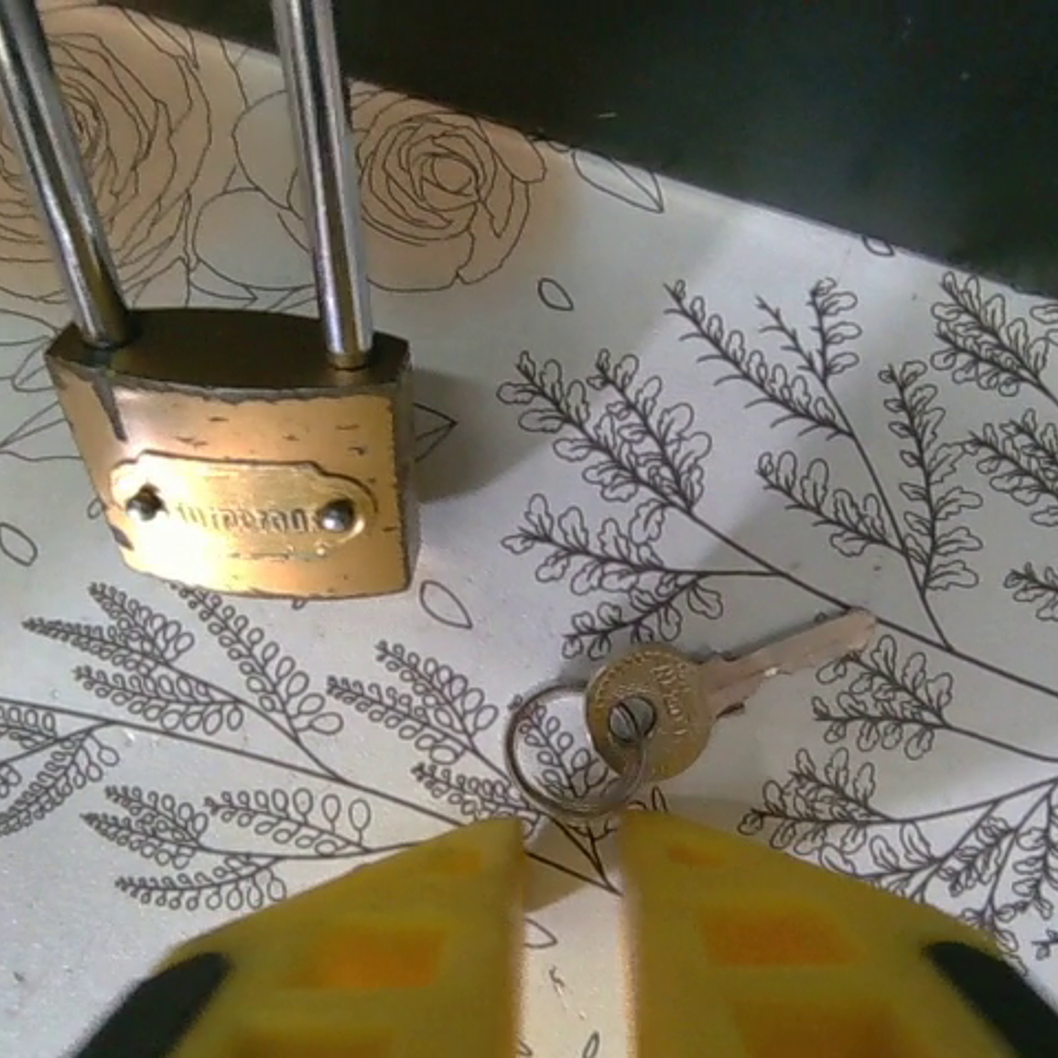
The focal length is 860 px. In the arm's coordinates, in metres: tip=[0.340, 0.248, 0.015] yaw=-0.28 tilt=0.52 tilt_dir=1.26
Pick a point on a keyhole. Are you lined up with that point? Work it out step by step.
Keyhole: at (631, 717)
Where the gripper would land: (572, 852)
Gap right in the picture ≈ 0.007 m
Gap up in the picture ≈ 0.016 m
Picture right, in the arm's axes = (cos(yaw), sin(yaw)) = (cos(-0.28), sin(-0.28)) = (0.961, -0.276)
Picture up, in the arm's axes = (-sin(yaw), cos(yaw)) = (0.276, 0.961)
Move = gap right · picture right + gap up · picture up = 0.007 · (0.961, -0.276) + 0.016 · (0.276, 0.961) = (0.011, 0.013) m
New position = tip + move = (0.340, 0.248) + (0.011, 0.013) = (0.351, 0.261) m
Length of the move = √(0.011² + 0.013²) = 0.017 m
Lined up (within 0.02 m)? 0.017 < 0.02, so yes
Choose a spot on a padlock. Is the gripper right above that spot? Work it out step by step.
Padlock: at (243, 439)
Where the gripper would land: (572, 852)
Gap right in the picture ≈ -0.028 m
Gap up in the picture ≈ 0.042 m
Picture right, in the arm's axes = (cos(yaw), sin(yaw)) = (cos(-0.28), sin(-0.28)) = (0.961, -0.276)
Picture up, in the arm's axes = (-sin(yaw), cos(yaw)) = (0.276, 0.961)
Move = gap right · picture right + gap up · picture up = -0.028 · (0.961, -0.276) + 0.042 · (0.276, 0.961) = (-0.015, 0.048) m
New position = tip + move = (0.340, 0.248) + (-0.015, 0.048) = (0.325, 0.296) m
Length of the move = √((-0.015)² + 0.048²) = 0.050 m
Lined up (within 0.02 m)? 0.050 ≥ 0.02, so no
